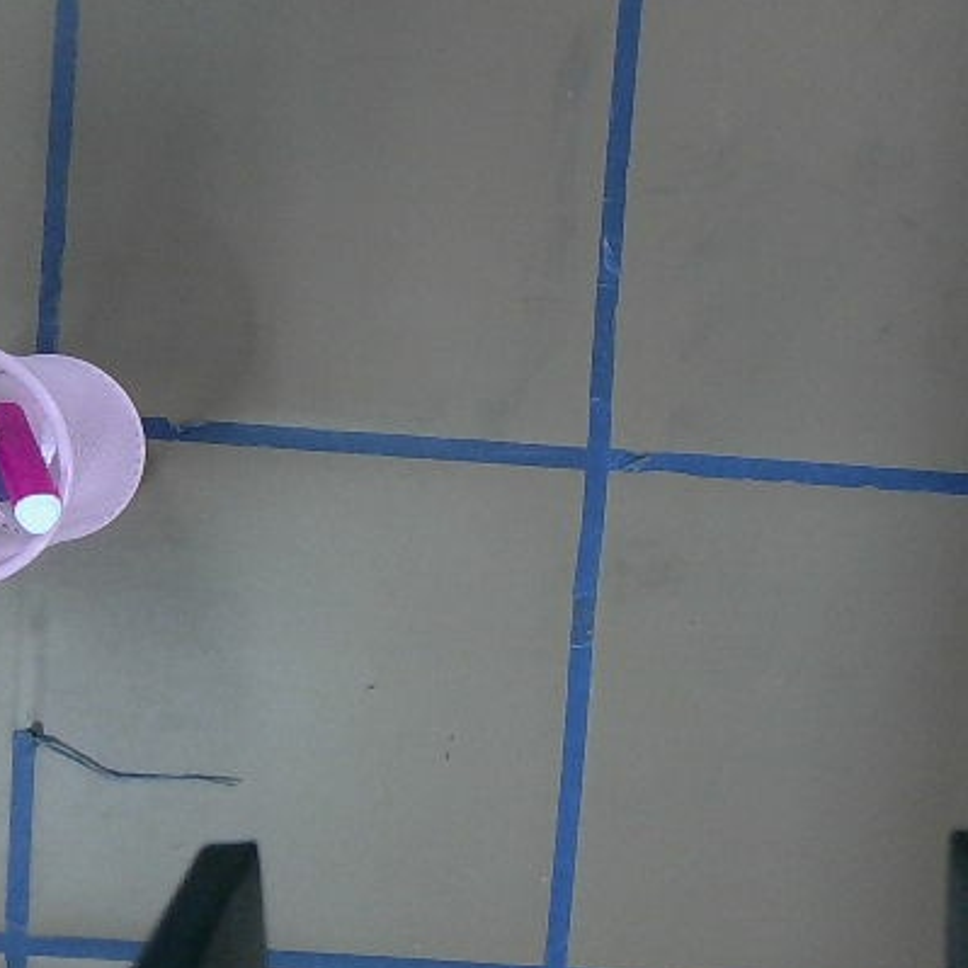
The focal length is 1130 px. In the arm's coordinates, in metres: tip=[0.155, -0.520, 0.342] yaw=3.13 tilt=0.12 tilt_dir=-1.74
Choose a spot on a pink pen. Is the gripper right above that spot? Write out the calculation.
Pink pen: at (37, 505)
Where the gripper would land: (530, 587)
Error right in the image ≈ -0.170 m
Error up in the image ≈ 0.045 m
Image right, in the arm's axes = (cos(yaw), sin(yaw)) = (cos(3.13), sin(3.13)) = (-1.000, 0.012)
Image up, in the arm's axes = (-sin(yaw), cos(yaw)) = (-0.012, -1.000)
Move = error right × image right + error up × image up = -0.170 × (-1.000, 0.012) + 0.045 × (-0.012, -1.000) = (0.169, -0.047) m
Goal = tip + move = (0.155, -0.520) + (0.169, -0.047) = (0.324, -0.567) m
Length of the move = √(0.169² + (-0.047)²) = 0.175 m
Lined up (within 0.02 m)? 0.175 ≥ 0.02, so no
